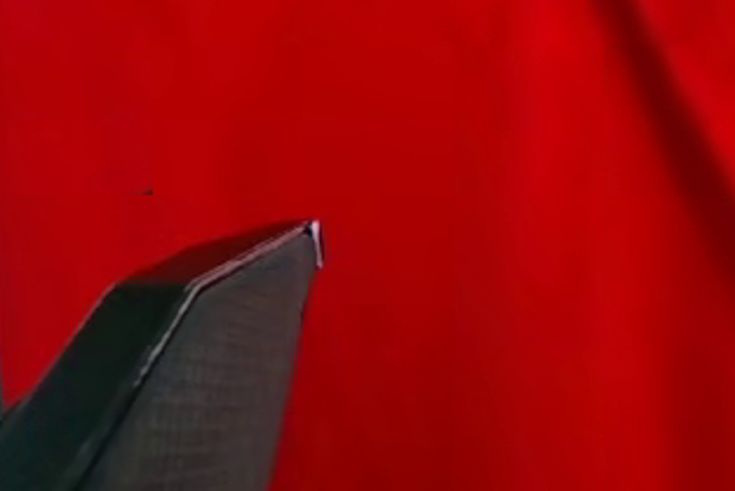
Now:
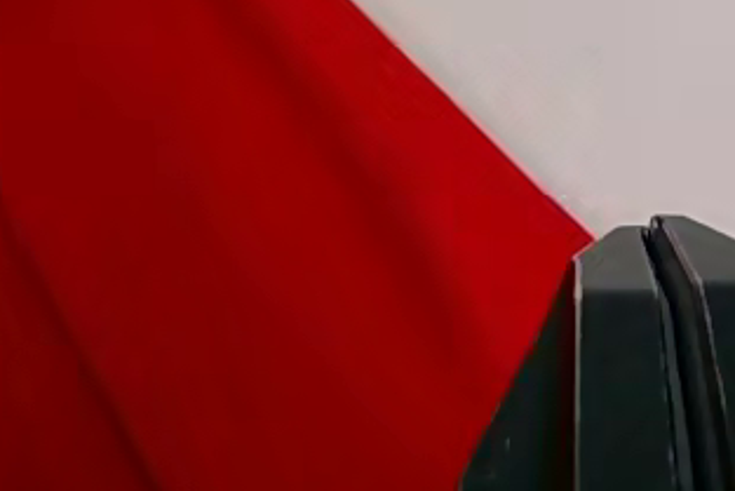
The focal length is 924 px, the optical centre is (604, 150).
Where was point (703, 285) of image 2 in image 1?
on the gripper
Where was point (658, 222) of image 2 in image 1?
on the gripper
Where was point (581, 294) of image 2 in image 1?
on the gripper
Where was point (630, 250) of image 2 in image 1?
on the gripper
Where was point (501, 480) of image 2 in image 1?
on the gripper
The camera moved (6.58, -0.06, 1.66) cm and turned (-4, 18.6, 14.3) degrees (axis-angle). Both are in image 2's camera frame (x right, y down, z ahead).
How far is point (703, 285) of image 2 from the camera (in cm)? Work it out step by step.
Same point in image 1: it moves with the camera, so can't triangulate
Depth ≈ 7.1 cm
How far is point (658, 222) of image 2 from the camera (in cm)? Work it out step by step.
Same point in image 1: it moves with the camera, so can't triangulate
Depth ≈ 8.9 cm
